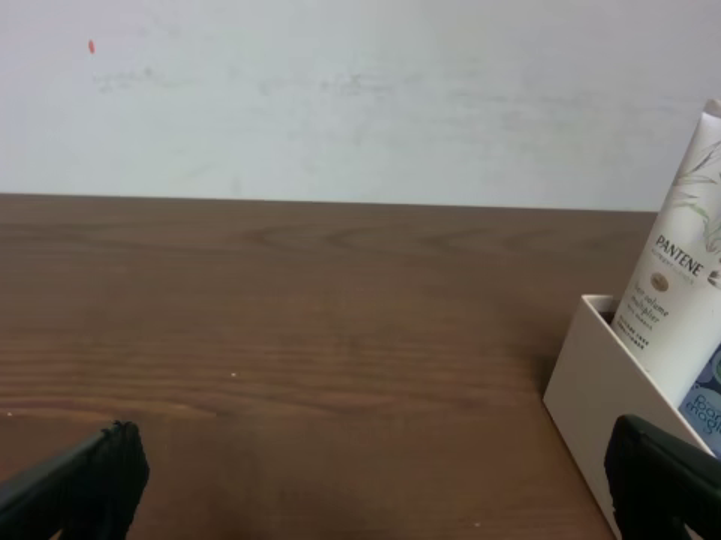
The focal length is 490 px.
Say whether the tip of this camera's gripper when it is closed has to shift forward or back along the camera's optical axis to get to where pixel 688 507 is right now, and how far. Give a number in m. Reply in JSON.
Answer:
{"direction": "back", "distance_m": 0.025}

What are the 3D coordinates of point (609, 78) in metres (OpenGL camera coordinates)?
(0.299, 0.231, -0.582)

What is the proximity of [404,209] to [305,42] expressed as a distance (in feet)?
0.742

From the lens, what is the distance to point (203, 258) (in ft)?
1.582

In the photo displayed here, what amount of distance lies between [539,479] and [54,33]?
0.600 meters

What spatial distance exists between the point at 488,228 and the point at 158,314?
38.5 cm

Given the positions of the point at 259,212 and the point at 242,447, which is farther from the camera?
the point at 259,212

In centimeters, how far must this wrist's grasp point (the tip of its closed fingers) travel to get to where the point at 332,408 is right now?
24.0

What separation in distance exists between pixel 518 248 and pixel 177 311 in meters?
0.369

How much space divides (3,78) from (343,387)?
49.6 centimetres

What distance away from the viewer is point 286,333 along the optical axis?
39.2 centimetres

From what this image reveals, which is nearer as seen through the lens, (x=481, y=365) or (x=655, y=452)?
(x=655, y=452)

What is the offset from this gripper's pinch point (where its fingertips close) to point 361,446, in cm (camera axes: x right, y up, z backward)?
(0.1, -7.5, -20.6)

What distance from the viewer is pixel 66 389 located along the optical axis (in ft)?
1.057

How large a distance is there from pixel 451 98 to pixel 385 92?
7.9cm

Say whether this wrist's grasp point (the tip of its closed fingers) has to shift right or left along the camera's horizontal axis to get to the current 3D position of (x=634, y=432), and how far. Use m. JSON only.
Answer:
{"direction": "right", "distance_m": 0.049}

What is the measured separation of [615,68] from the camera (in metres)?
0.575

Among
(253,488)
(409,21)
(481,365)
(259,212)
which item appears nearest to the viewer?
(253,488)

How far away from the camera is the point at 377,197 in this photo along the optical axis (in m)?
0.632

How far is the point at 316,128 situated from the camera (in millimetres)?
577

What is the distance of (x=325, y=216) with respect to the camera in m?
0.587

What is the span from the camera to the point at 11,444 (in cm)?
28.3

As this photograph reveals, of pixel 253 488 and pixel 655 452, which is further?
pixel 253 488

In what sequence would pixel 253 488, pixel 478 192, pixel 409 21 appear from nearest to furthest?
pixel 253 488 → pixel 409 21 → pixel 478 192

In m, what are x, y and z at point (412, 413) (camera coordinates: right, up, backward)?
(0.035, -0.097, -0.328)

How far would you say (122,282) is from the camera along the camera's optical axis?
0.435 m

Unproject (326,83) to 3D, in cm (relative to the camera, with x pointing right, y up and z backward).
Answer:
(-3.9, 21.1, -55.2)
